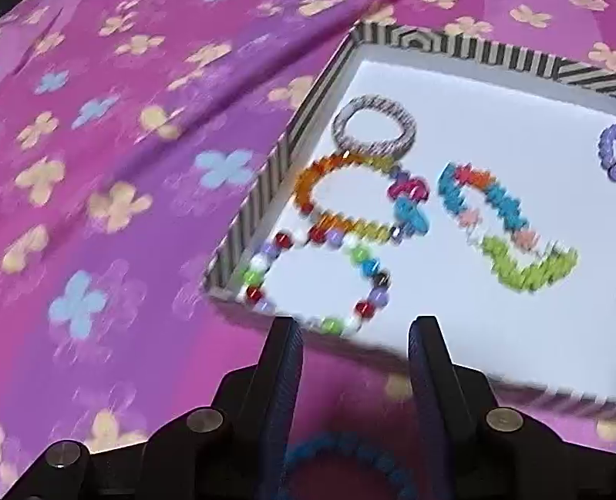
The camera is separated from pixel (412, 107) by 31cm.
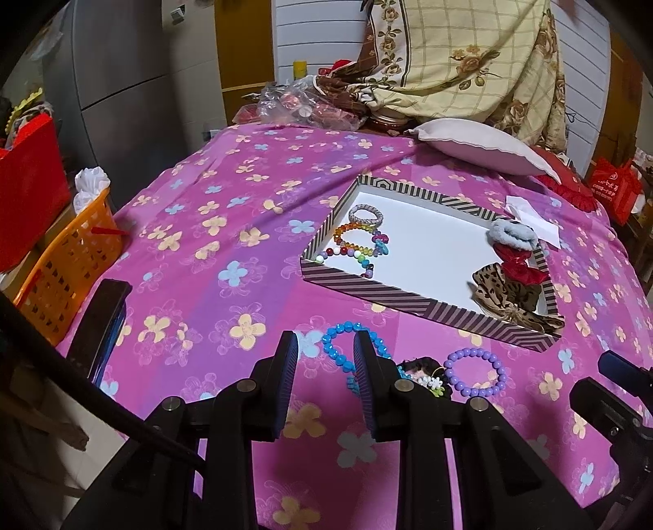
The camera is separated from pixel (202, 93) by 112cm.
